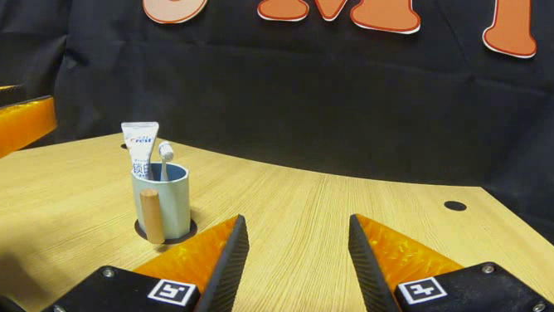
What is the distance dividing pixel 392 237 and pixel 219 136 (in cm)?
59.7

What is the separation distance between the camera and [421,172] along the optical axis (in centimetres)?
55.6

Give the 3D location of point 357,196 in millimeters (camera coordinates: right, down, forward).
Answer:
(165, 101, 540)

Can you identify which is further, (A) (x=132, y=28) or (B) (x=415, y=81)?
(A) (x=132, y=28)

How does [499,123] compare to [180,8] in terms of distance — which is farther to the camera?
[180,8]

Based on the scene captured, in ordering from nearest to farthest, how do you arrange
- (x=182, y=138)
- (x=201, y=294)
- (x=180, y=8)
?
(x=201, y=294)
(x=180, y=8)
(x=182, y=138)

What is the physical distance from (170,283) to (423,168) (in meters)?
0.596

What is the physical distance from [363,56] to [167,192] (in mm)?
423

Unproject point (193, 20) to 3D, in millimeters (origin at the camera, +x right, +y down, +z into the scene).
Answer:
(-202, -345, 522)

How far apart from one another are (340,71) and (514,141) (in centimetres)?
46.1

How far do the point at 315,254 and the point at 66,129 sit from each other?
0.793 meters

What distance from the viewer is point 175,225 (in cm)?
33.8

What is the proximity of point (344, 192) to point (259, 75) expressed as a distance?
1.113 feet

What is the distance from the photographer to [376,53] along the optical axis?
44.0cm

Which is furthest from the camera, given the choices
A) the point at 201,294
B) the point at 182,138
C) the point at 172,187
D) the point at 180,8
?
the point at 182,138

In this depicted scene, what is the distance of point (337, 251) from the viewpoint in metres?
0.363

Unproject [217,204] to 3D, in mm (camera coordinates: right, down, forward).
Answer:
(-109, 105, 480)

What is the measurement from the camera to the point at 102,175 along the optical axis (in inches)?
20.30

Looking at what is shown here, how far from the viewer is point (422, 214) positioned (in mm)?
456

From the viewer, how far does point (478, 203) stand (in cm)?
46.8

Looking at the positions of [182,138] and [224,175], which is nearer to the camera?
[224,175]

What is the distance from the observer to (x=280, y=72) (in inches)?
20.64

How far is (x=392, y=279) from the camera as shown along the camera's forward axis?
0.287 ft
